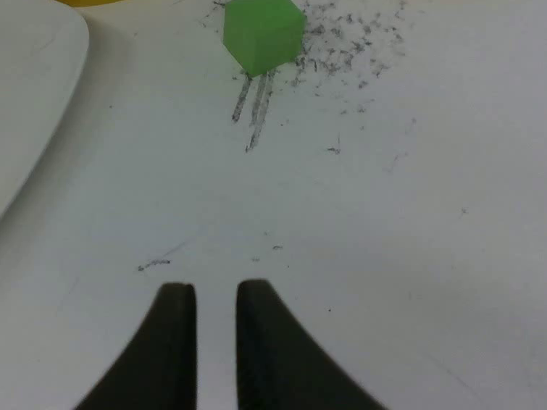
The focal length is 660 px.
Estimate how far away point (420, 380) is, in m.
0.299
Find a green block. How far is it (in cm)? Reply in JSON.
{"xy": [264, 21], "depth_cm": 37.7}
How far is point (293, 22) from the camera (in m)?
0.378
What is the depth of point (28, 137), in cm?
35.7
